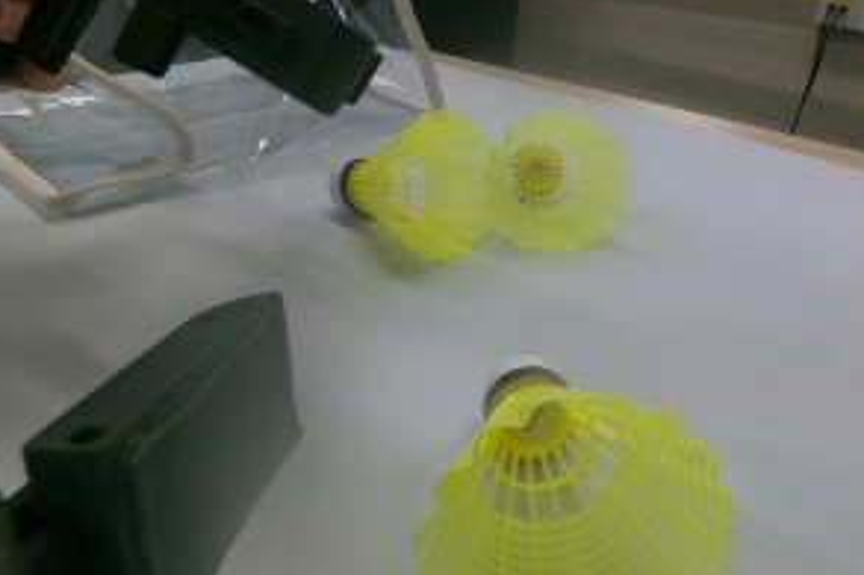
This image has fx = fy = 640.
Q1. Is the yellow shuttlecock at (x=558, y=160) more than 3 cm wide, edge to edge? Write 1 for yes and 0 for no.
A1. 1

